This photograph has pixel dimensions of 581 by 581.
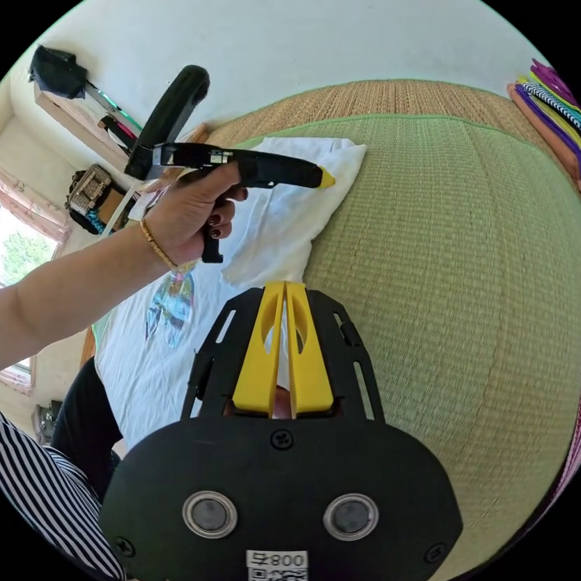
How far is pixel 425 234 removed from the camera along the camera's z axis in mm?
161

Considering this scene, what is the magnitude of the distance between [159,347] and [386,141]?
485 mm

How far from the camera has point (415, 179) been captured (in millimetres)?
184

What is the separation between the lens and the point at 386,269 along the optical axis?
0.17 metres

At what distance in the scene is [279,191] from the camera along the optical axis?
274 millimetres

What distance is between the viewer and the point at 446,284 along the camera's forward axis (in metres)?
0.14

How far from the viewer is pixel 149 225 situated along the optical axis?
0.15 meters

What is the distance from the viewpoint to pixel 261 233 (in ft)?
0.84

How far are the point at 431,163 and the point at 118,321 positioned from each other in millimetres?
720

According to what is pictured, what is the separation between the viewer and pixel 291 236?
22.9cm

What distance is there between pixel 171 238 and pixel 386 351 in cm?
21.5

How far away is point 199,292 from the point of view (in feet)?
0.89

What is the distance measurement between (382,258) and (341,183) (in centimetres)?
12.1

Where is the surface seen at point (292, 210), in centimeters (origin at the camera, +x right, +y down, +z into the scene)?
(0.3, -10.7, 24.7)

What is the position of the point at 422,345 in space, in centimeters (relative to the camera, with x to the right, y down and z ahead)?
(10.5, 4.4, 13.2)

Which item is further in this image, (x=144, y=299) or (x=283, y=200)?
(x=144, y=299)

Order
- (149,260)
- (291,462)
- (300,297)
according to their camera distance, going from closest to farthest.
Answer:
(291,462)
(300,297)
(149,260)

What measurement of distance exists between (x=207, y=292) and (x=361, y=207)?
0.23 metres

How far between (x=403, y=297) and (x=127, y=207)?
262.4cm

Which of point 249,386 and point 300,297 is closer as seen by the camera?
point 249,386

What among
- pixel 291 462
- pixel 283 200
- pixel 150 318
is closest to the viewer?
pixel 291 462

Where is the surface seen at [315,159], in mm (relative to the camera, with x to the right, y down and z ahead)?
(42, -207, 267)

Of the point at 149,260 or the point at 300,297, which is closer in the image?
the point at 300,297
